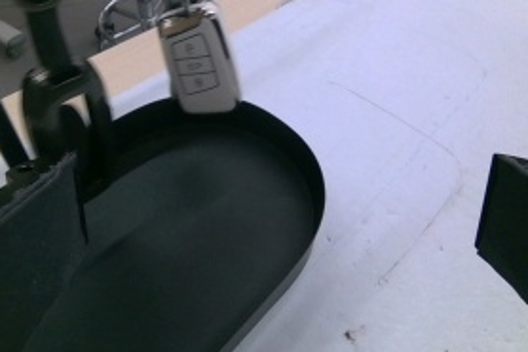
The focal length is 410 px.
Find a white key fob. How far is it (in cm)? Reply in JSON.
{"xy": [196, 46], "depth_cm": 21.7}
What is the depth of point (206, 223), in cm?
26.3
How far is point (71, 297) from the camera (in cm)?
22.8
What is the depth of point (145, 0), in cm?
126.0
